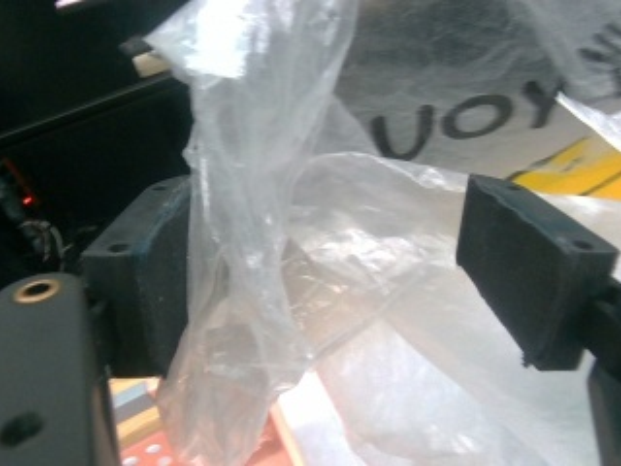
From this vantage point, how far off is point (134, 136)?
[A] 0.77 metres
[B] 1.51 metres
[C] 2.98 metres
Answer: B
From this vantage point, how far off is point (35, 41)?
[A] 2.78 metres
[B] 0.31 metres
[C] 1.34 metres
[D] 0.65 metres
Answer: C
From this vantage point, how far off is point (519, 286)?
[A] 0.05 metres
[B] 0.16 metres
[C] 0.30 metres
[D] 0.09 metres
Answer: D
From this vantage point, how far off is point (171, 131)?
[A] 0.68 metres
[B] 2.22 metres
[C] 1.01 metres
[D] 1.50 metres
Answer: D
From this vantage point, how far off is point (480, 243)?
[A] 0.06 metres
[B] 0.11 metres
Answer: B
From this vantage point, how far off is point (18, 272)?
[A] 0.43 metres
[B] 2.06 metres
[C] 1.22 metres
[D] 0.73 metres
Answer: C
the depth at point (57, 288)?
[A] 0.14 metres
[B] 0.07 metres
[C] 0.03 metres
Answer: B
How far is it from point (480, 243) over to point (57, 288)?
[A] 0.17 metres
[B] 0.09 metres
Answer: B
